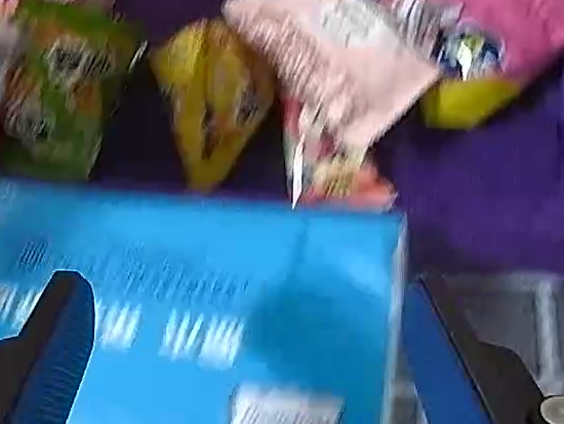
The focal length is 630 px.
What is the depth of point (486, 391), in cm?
7.7
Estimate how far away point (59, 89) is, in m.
0.244
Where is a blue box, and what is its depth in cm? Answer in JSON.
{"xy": [236, 387], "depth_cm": 14.8}
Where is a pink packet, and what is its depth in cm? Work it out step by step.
Pixel: (327, 40)
Edges: (282, 85), (379, 5)
Span in the image = sqrt((379 - 282)^2 + (85 - 5)^2) = 126 px
Actual span: about 4.8 cm
Depth = focal length * actual span / span in the image = 630 * 4.8 / 126 = 24.0 cm
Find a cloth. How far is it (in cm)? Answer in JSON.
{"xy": [550, 184], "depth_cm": 21.0}
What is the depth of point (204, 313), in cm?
16.1
